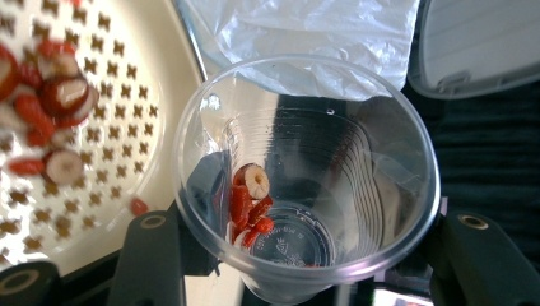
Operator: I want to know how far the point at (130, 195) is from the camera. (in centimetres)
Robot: Estimated at 15.2 centimetres.
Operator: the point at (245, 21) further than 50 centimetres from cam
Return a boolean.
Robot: false
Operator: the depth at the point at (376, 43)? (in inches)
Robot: 8.5 inches, roughly.
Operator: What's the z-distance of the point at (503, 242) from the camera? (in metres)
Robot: About 0.060 metres.
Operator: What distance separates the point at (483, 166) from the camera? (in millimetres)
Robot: Looks like 1639 millimetres.
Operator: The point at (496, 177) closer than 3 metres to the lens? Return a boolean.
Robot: true
